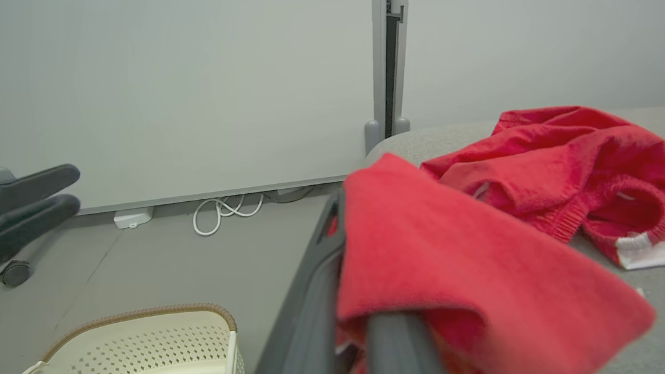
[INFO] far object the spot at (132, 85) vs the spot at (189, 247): the spot at (189, 247)
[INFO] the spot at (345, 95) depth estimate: 72 cm
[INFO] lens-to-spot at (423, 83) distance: 72 cm
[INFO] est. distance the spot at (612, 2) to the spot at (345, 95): 66 cm
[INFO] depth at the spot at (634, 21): 63 cm
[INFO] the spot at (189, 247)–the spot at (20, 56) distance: 54 cm
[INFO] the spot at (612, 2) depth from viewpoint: 61 cm
